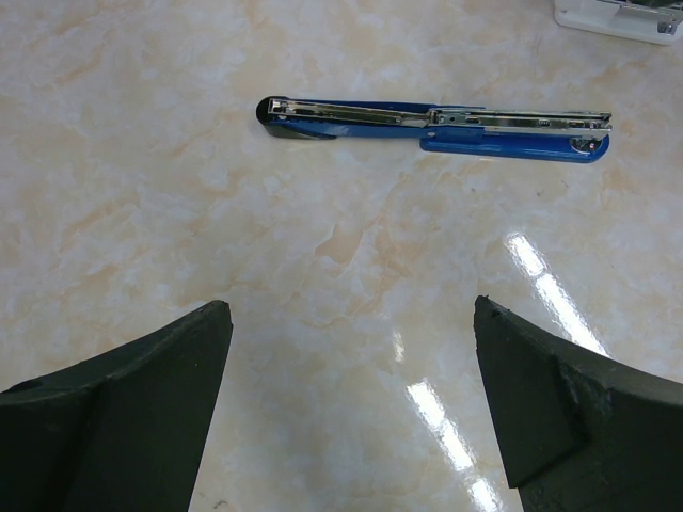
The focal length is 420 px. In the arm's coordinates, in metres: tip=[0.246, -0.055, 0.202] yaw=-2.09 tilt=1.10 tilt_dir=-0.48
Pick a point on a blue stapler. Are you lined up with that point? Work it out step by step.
Blue stapler: pixel (473, 130)
Spot straight below the gripper: (369, 334)
Offset right in the image ≈ 0.084 m
Offset up in the image ≈ 0.155 m
Image right, in the arm's axes = (cos(yaw), sin(yaw)) = (cos(-2.09), sin(-2.09)) = (-0.496, -0.868)
Image up, in the arm's axes = (-sin(yaw), cos(yaw)) = (0.868, -0.496)
Move = offset right * image right + offset up * image up = 0.084 * (-0.496, -0.868) + 0.155 * (0.868, -0.496) = (0.093, -0.150) m
Target = tip + move = (0.246, -0.055) + (0.093, -0.150) = (0.339, -0.205) m
Distance to move = sqrt(0.093^2 + (-0.150)^2) = 0.176 m
Lined up (within 0.02 m)? 0.176 >= 0.02, so no
